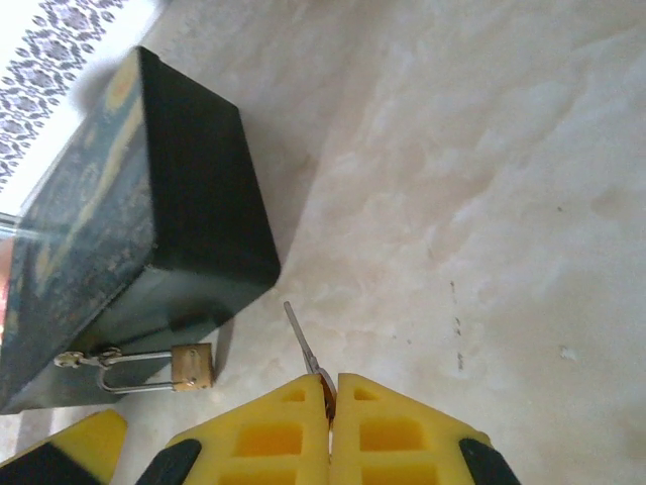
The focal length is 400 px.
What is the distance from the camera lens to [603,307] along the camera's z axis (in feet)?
0.46

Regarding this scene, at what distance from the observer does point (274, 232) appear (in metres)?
0.27

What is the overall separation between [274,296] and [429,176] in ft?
0.39

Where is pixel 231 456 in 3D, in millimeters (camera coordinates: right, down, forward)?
(-14, 32, 60)

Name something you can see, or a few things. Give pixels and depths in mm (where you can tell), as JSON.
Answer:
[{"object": "padlock", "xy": [192, 366], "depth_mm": 264}, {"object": "key", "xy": [303, 344]}]

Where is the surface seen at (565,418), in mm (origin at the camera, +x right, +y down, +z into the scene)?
(86, 61, 140)

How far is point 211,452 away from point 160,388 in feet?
0.85

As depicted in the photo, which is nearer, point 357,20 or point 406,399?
point 406,399

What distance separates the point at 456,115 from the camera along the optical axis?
0.20m

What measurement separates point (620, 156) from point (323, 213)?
14.5 cm

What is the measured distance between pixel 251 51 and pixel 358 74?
13.4cm

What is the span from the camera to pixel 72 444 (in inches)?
7.43

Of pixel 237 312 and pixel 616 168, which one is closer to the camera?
pixel 616 168

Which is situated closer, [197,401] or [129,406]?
[197,401]

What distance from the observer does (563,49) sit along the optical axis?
169 millimetres

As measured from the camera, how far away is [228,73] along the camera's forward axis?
35.2 cm

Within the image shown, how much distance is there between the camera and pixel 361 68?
245 mm

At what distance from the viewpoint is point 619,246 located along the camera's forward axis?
5.56 inches
